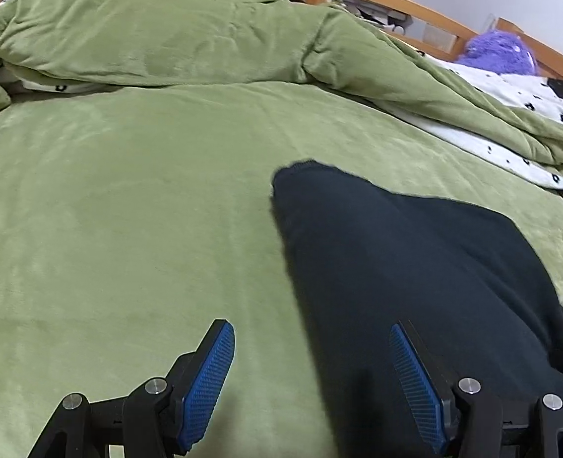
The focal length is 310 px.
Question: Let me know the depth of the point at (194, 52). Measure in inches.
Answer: Somewhere near 18.9 inches.

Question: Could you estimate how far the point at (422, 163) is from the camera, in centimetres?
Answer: Depth: 42.5 centimetres.

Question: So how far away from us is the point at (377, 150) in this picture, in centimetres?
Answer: It's 42.8 centimetres away.

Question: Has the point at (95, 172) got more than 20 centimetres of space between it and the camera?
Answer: yes

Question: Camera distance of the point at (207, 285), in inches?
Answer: Close to 9.0 inches.

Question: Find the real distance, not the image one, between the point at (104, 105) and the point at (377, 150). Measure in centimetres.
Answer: I'd say 44.1 centimetres.

